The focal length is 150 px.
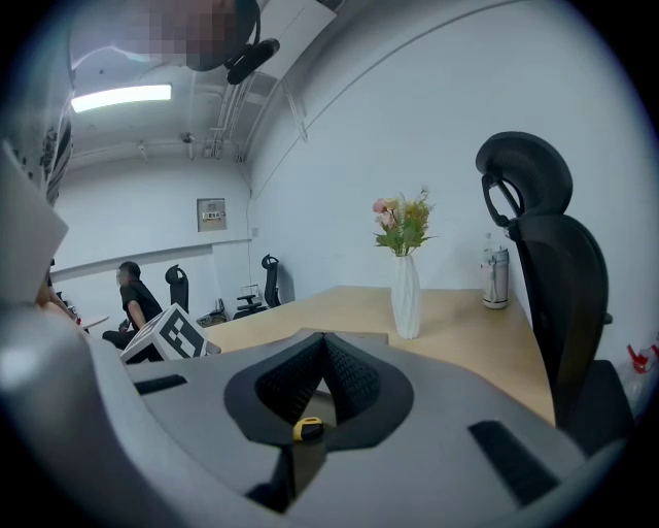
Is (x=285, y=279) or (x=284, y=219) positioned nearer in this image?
(x=284, y=219)

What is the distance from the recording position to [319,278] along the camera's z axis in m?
1.348

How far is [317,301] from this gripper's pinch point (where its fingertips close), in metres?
0.759

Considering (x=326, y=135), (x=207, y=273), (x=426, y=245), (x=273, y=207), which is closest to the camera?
(x=426, y=245)

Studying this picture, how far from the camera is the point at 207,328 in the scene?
1.952 feet

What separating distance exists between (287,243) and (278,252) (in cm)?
29.6

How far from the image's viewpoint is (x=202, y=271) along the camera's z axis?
205.1 centimetres

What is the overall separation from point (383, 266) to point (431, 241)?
30.5cm

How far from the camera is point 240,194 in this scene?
2.444 meters

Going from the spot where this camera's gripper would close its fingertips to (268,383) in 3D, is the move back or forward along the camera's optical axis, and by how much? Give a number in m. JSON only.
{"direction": "back", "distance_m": 0.052}

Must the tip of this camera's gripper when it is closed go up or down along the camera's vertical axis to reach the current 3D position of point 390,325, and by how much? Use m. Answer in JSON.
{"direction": "down", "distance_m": 0.154}

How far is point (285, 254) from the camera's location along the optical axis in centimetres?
175.5

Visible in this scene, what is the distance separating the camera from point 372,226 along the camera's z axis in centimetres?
87.7

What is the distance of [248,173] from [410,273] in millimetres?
3141

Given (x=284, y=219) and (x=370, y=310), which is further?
(x=284, y=219)

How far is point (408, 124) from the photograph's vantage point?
580 mm

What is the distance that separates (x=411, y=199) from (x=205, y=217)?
9.131 feet

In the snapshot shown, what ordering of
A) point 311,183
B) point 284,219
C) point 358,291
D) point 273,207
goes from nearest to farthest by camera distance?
point 358,291
point 311,183
point 284,219
point 273,207

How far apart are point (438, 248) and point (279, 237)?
1635 mm

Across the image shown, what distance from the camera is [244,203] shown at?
2491 millimetres

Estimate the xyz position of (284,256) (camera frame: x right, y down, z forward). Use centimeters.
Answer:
(-49.9, -2.6, 178.7)

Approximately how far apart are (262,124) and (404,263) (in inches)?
106.24

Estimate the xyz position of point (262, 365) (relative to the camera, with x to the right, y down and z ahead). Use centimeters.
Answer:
(-2.9, 4.8, 5.8)

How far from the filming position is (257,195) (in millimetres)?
2206

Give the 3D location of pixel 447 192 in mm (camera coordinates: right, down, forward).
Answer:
(521, -286, 541)

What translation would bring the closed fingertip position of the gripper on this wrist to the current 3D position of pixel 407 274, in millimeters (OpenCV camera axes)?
(187, -16, 218)

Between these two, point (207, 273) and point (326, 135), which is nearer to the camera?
point (326, 135)
